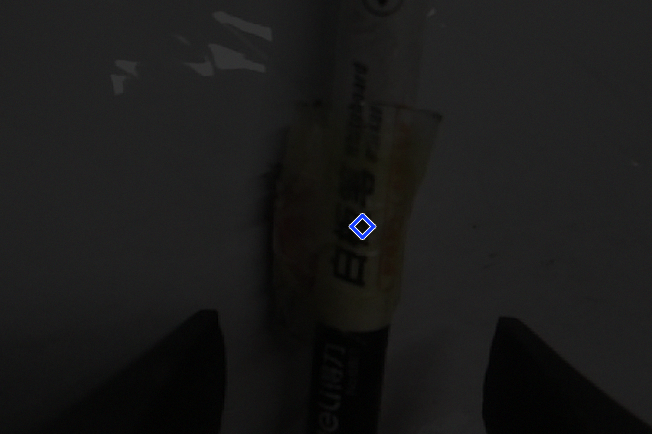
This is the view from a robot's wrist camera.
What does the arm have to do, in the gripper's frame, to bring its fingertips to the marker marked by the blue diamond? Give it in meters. Right by 0.001 m / up by 0.034 m / back by 0.012 m
